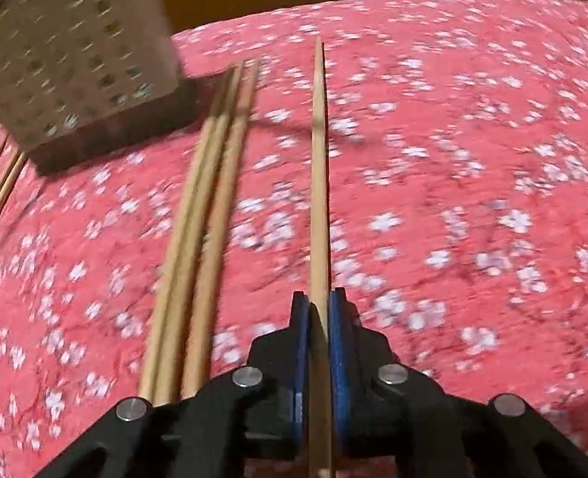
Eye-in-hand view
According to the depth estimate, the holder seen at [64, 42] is 6.0 in from the camera.
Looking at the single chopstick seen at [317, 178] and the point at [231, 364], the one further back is the single chopstick seen at [317, 178].
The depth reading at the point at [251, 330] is 5.3 in.
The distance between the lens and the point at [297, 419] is 2.7 in.
